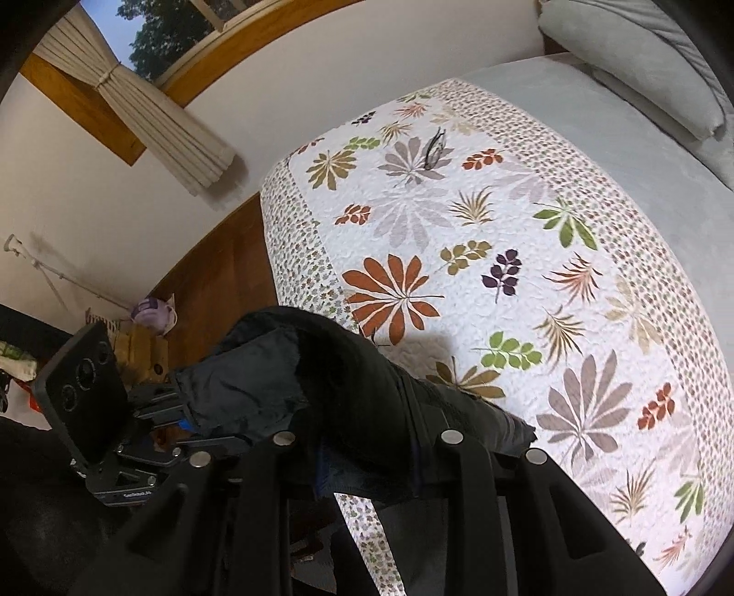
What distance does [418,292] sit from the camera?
1.535ft

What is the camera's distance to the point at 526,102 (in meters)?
0.52

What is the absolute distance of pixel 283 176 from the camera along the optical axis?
0.69m

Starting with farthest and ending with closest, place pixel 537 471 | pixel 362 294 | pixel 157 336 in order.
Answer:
pixel 157 336 → pixel 362 294 → pixel 537 471

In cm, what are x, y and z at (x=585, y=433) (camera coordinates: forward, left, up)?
(30.1, -33.6, -18.7)

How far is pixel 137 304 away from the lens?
1.49 metres

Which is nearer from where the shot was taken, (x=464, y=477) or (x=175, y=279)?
(x=464, y=477)

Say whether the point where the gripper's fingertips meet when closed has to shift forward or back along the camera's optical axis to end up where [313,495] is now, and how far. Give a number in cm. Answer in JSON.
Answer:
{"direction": "back", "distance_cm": 6.3}

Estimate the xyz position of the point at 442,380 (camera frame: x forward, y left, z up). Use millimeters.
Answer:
(409, -115, -105)

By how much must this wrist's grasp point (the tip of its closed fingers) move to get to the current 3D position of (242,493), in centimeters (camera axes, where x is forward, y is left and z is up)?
(-7.4, 3.2, -1.0)

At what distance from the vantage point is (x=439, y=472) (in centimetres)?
6.8

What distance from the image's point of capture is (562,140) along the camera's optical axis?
17.80 inches

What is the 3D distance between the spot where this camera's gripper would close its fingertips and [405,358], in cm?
31.8

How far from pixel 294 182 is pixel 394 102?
411 mm

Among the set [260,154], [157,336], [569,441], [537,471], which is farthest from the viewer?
[157,336]

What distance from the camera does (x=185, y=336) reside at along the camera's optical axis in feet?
4.81

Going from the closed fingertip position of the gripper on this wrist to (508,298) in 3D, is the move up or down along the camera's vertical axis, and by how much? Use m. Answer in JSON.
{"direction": "up", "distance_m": 0.058}

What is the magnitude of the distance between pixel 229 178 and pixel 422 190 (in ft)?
3.71

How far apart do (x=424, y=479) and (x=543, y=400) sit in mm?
390

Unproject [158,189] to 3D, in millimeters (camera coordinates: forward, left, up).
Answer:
(1034, 1055, 621)

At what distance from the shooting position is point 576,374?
1.121 ft

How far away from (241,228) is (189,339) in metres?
0.74

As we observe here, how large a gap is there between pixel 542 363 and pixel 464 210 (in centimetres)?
31.5

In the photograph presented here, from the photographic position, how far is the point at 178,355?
1440 mm

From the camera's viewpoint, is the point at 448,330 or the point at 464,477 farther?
the point at 448,330

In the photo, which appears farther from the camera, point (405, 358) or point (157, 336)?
point (157, 336)

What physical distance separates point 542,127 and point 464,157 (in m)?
0.25
